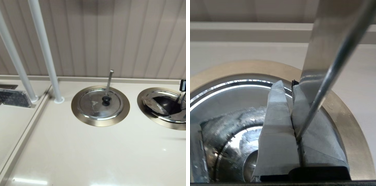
Taking 60cm as the threshold, is point (x=250, y=11) beyond it from the camera?
Answer: Nope
Taking 40cm as the threshold, is point (x=217, y=35) beyond it from the camera?
Answer: Nope
Taking 20cm as the threshold, is point (x=310, y=23) beyond it from the camera?
Answer: Yep
